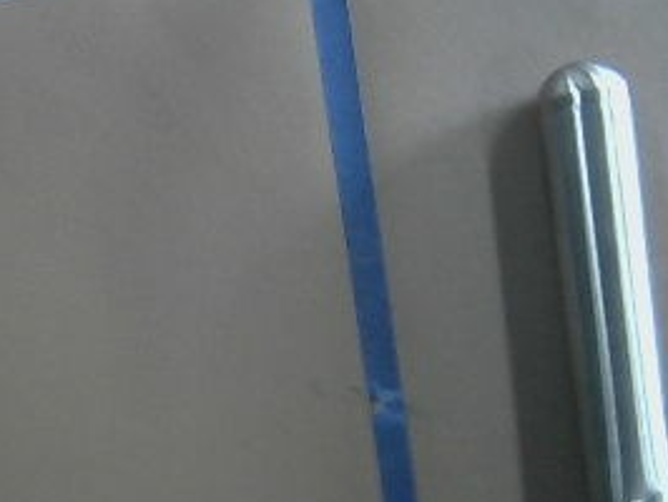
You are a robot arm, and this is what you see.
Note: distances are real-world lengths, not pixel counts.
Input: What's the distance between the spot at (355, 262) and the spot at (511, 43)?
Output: Around 0.073 meters
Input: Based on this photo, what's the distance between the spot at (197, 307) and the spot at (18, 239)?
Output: Around 0.054 meters
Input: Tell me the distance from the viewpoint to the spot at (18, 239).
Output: Around 0.322 meters
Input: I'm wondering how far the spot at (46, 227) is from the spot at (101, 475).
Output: Around 0.073 meters
